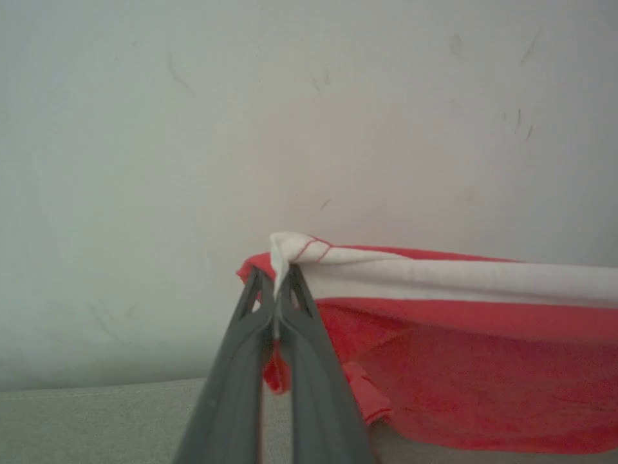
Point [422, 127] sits 25.5cm from the camera.
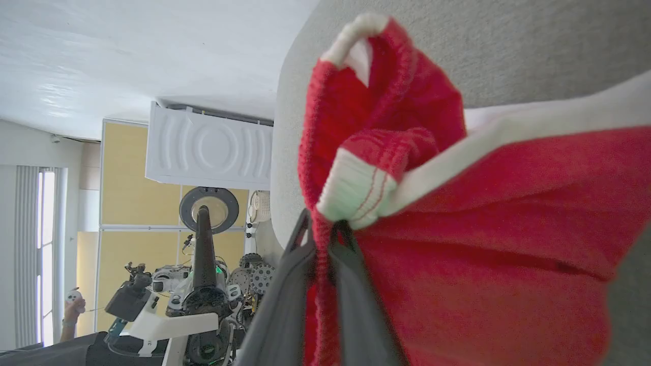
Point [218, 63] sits 92.7cm from the camera.
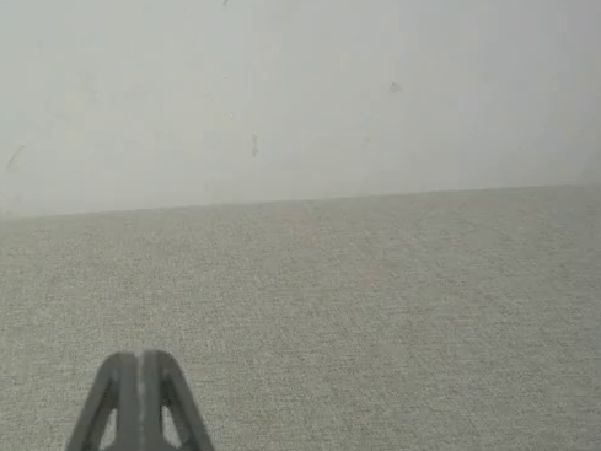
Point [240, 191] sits 60.8cm from the camera.
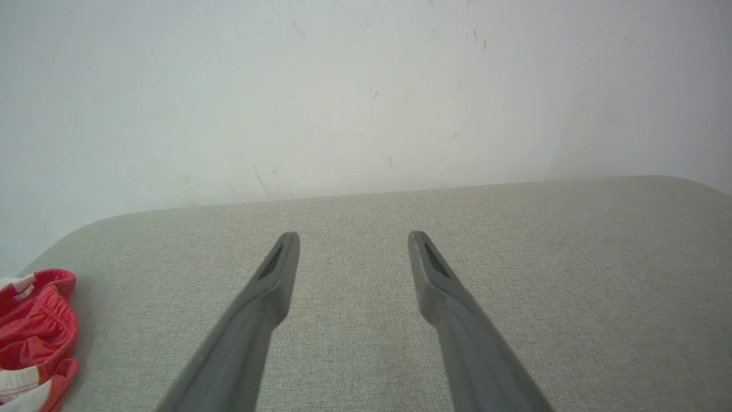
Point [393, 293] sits 26.0cm from the camera.
